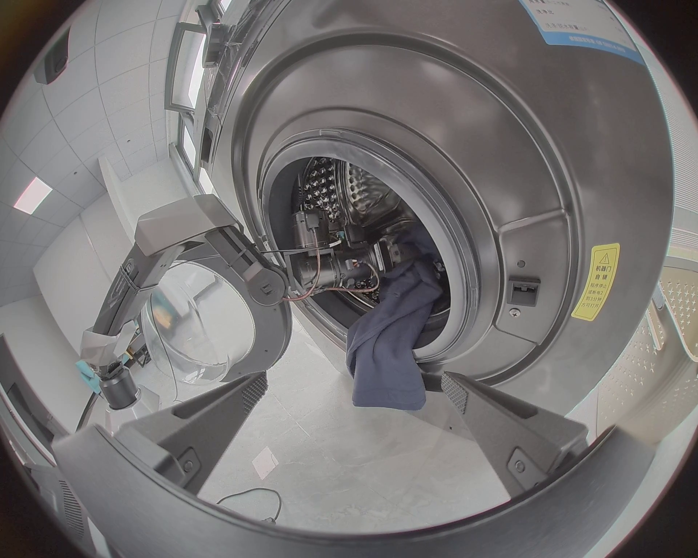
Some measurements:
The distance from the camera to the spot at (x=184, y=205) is 0.188 meters.
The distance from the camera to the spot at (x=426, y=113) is 0.077 meters.
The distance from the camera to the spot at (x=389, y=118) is 0.092 meters.
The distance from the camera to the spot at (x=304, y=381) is 0.699 meters.
